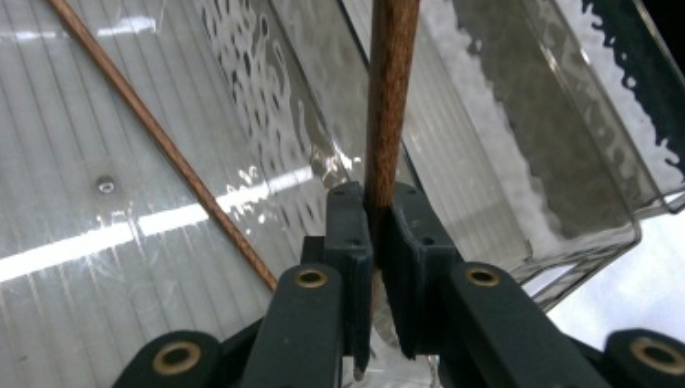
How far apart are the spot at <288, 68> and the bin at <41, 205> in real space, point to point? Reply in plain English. Straight line: 4.8 inches.
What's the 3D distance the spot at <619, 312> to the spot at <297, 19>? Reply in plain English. They're about 13.5 inches apart.
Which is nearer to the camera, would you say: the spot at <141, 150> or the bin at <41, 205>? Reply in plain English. That's the bin at <41, 205>.
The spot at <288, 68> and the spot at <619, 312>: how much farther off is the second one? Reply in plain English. The spot at <619, 312> is 6.4 inches farther back.
